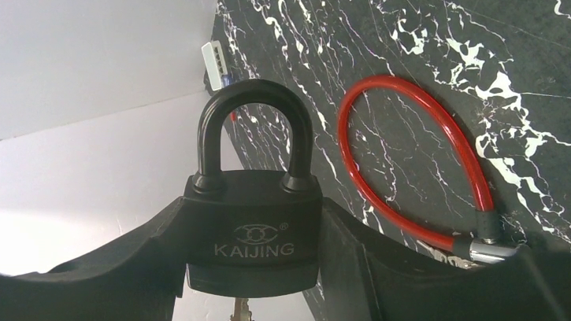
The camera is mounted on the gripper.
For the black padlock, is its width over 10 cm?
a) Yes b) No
b
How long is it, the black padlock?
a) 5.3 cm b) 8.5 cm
b
